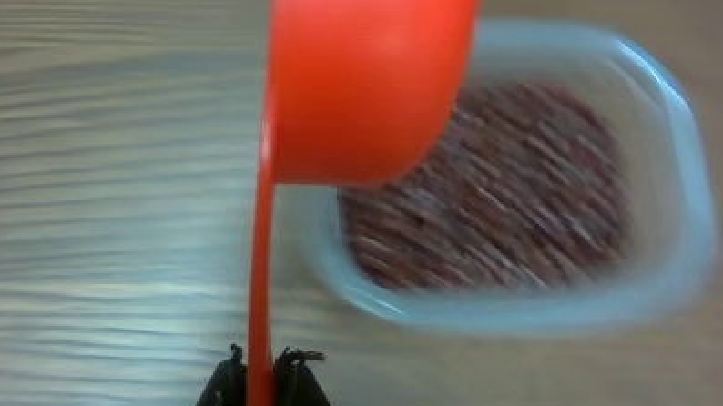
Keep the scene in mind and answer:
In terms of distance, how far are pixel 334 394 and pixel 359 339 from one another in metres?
0.03

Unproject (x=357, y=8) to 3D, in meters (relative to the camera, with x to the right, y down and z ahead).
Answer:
(-0.001, -0.028, 0.086)

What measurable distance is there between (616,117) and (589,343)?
0.363 feet

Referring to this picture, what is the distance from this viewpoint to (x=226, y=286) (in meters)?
0.28

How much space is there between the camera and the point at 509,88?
0.916 ft

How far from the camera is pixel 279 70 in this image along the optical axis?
0.09 meters

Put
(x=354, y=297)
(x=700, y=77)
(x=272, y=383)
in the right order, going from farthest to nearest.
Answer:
(x=700, y=77), (x=354, y=297), (x=272, y=383)

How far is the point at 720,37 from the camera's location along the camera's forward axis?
36.2 centimetres

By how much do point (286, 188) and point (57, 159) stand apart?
0.372 feet

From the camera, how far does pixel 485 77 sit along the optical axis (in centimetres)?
27.1

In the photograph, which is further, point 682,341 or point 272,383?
point 682,341

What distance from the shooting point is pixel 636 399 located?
1.014 ft

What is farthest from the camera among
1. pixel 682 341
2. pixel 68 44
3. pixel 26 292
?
pixel 682 341

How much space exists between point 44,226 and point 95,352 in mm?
64

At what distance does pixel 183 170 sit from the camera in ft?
0.93

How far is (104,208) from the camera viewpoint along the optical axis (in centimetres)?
27.1

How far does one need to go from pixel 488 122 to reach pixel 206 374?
173 mm

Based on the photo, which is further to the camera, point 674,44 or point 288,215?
point 674,44

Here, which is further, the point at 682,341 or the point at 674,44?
the point at 674,44

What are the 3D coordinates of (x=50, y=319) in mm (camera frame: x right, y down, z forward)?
(-143, 54, 257)

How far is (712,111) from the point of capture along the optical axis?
0.35m

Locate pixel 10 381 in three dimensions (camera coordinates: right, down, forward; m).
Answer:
(-0.157, 0.080, 0.248)

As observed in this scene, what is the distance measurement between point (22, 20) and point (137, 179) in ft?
0.34
